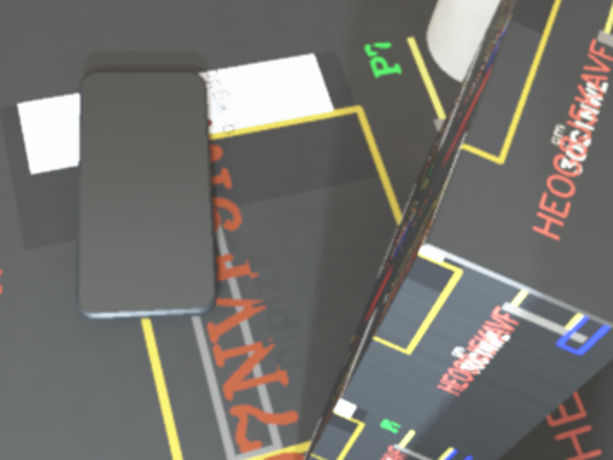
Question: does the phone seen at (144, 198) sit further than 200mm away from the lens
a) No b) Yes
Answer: b) Yes

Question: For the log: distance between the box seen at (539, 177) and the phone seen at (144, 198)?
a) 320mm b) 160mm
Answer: a) 320mm

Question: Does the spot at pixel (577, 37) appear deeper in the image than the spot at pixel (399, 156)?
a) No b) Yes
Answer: a) No

